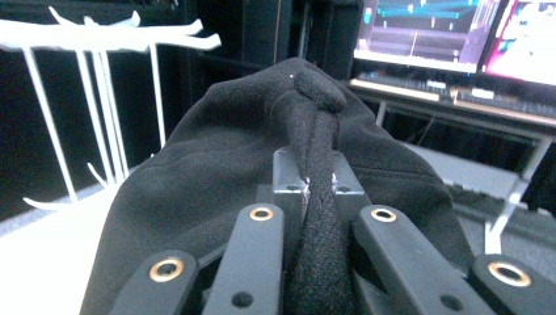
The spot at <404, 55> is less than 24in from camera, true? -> No.
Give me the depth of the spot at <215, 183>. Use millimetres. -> I'd estimate 160mm.
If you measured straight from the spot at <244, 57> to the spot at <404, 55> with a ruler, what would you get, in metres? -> Roughly 0.829m in a straight line.
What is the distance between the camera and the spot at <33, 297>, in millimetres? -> About 444mm.
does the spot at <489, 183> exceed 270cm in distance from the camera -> No.
